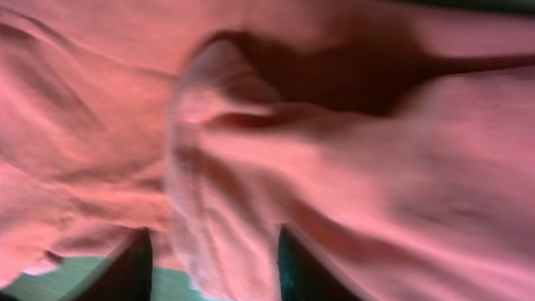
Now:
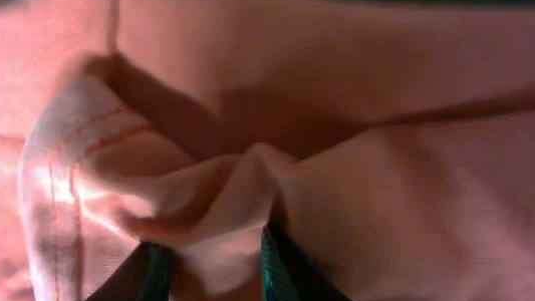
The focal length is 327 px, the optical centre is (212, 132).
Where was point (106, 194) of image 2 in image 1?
[230, 107]
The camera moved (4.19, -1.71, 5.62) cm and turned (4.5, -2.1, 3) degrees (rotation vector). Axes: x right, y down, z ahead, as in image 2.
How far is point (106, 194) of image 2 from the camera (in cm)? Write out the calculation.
In image 1: (230, 107)
Lens distortion: small
Corrected for the turn = (230, 107) rotated by (-4.5, 2.1, -3) degrees = (241, 131)
Shift in x = 241 - 106 = 135 px
Pixels from centre = 241 - 212 = 29 px
Depth = (focal length × move right - pixels from centre × move ahead) / shift = (327 × 4.19 - 29 × 5.62) / 135 = (1370.13 - 162.98) / 135 = 1207.15 / 135 = 8.9 cm
